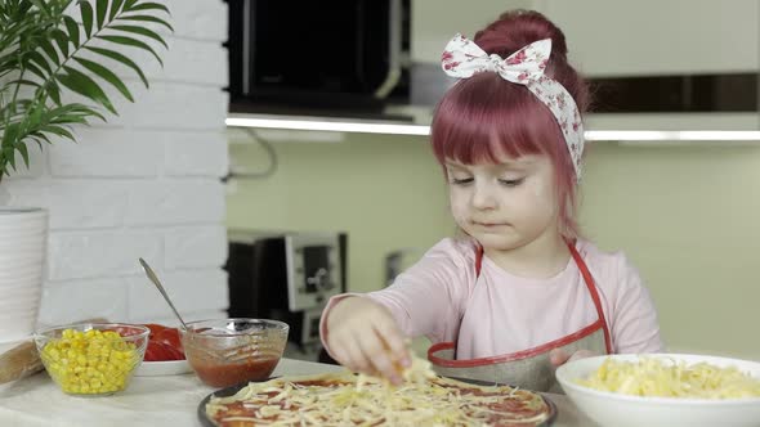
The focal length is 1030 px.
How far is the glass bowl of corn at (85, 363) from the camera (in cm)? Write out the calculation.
Opposite edges: (36, 344), (147, 344)
Real size ≈ 13.8 cm
Size in the image = 147 − 36 = 111 px
Depth = focal length × real size / size in the image = 1030 × 13.8 / 111 = 128.1 cm
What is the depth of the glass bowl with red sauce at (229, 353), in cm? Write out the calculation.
Opposite edges: (182, 342), (288, 337)
Real size ≈ 13.3 cm
Size in the image = √((288 − 182)² + (342 − 337)²) = 106 px
Depth = focal length × real size / size in the image = 1030 × 13.3 / 106 = 129.2 cm
